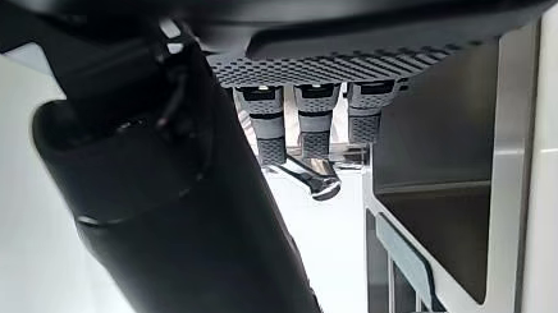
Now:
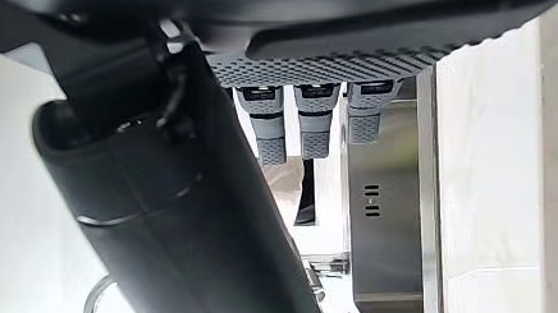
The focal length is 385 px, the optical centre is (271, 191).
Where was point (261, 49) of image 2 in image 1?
on the gripper
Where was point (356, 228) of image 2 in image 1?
hidden
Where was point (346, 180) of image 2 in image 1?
hidden
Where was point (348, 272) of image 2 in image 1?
[369, 163]
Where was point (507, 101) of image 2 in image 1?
out of view
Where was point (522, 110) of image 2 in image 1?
out of view
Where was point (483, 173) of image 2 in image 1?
out of view
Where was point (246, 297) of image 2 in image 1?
on the gripper
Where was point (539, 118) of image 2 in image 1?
out of view
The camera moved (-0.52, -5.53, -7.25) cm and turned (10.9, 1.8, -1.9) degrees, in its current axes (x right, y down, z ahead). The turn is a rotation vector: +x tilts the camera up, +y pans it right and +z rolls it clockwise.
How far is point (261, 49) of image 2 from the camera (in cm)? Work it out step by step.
In image 1: it moves with the camera, so can't triangulate
Estimated depth ≈ 6.3 cm
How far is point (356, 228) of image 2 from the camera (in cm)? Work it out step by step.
In image 1: hidden, so can't triangulate
Estimated depth ≈ 53.0 cm
